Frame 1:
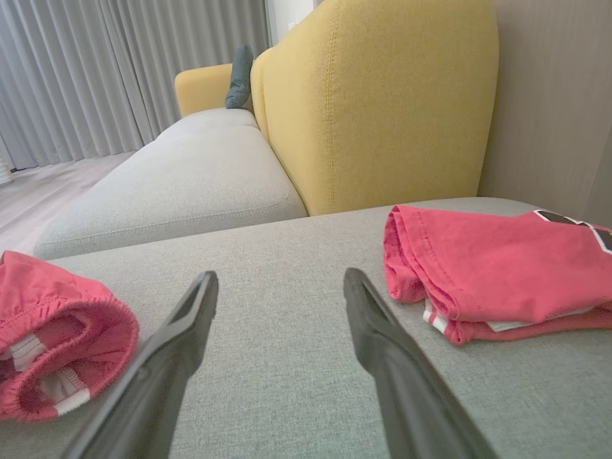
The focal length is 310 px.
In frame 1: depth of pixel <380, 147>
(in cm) about 54 cm
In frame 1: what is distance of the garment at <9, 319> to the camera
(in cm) about 17 cm
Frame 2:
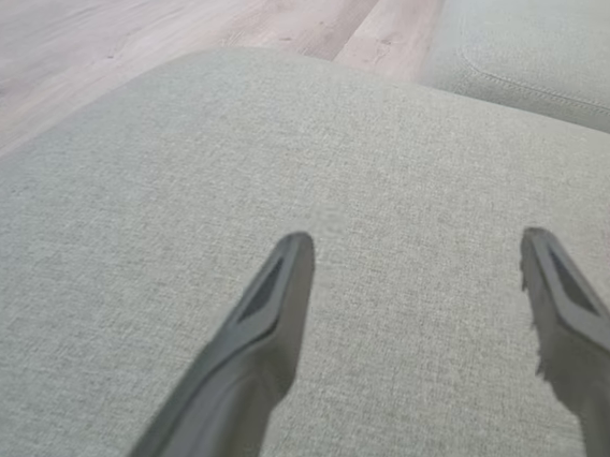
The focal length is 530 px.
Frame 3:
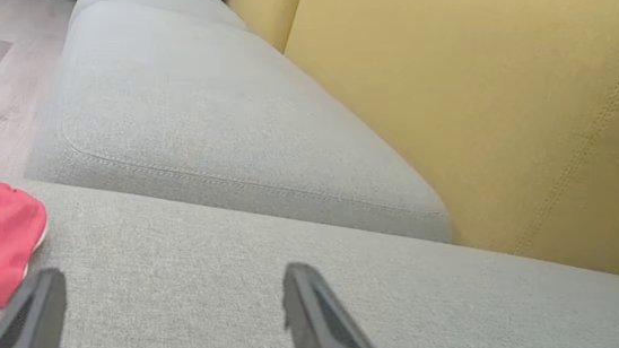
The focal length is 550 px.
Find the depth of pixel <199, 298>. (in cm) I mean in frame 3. about 33 cm
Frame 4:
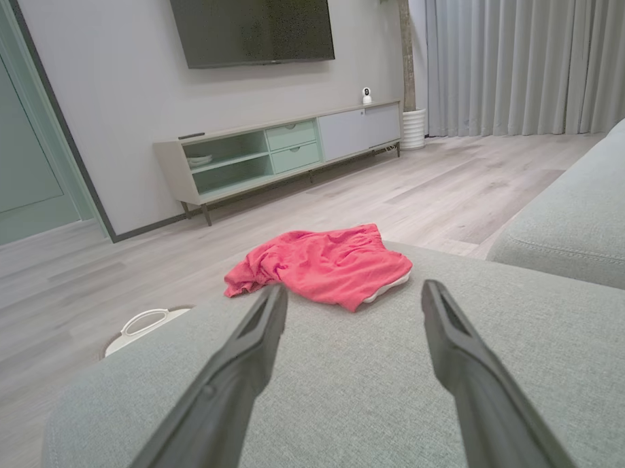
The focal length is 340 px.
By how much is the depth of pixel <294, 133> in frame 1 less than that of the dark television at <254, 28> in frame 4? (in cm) 166 cm
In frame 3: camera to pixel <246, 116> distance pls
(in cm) about 79 cm
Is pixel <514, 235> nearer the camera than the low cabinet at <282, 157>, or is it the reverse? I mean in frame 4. pixel <514, 235>
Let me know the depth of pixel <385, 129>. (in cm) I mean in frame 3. about 110 cm
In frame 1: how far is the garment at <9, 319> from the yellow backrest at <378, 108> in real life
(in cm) about 51 cm
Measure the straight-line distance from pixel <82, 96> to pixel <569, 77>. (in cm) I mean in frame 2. about 91 cm
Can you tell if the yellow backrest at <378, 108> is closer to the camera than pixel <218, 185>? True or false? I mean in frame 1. true
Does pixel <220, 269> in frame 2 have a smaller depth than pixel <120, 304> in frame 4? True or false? true
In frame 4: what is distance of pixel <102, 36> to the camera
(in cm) about 197 cm
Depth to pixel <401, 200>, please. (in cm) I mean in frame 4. about 197 cm
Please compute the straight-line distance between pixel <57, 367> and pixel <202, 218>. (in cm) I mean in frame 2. about 9 cm
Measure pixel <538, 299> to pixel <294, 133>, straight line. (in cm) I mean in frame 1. about 60 cm
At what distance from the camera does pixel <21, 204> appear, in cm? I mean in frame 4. about 259 cm
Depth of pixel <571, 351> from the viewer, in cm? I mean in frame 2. about 7 cm
